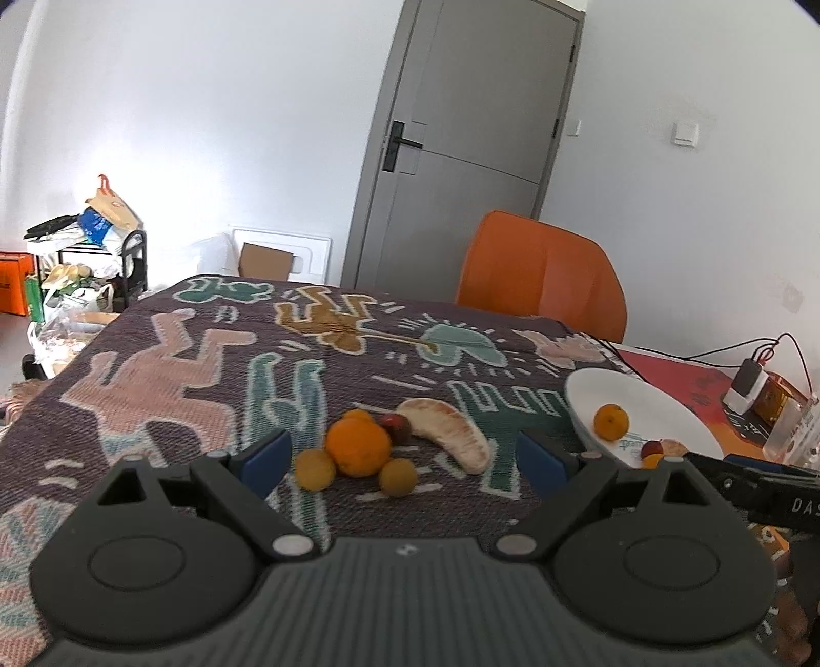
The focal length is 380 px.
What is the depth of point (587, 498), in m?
0.073
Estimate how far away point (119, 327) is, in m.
0.329
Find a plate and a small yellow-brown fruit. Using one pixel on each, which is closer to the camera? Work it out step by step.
Plate: at (656, 415), depth ≈ 37.8 cm
Small yellow-brown fruit: at (397, 478), depth ≈ 23.3 cm
Depths: 23.3 < 37.8
Closer to the camera: small yellow-brown fruit
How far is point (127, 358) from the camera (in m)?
0.287
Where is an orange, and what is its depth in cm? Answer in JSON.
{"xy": [610, 425], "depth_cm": 32.9}
